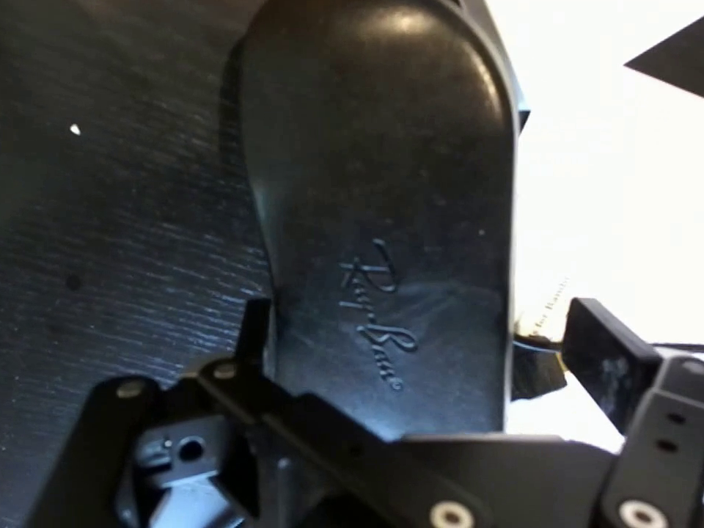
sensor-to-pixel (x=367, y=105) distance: 12.6 centimetres
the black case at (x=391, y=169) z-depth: 13.0 centimetres
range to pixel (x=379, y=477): 7.7 centimetres
